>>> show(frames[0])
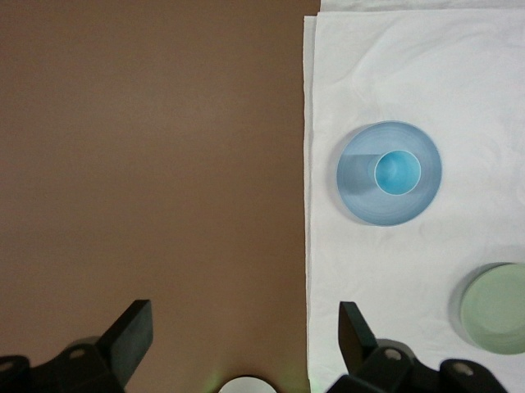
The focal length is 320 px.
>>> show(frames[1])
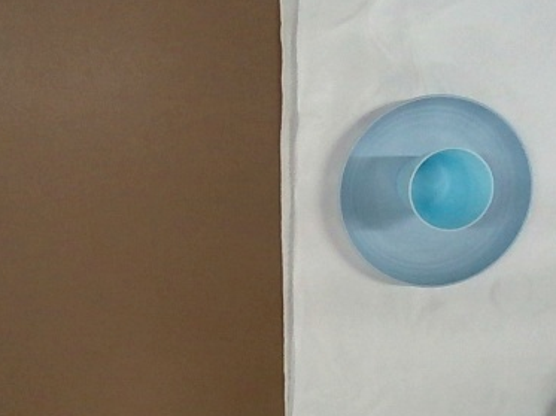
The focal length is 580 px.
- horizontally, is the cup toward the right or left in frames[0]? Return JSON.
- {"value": "right"}
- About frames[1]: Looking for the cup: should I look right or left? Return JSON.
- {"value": "right"}
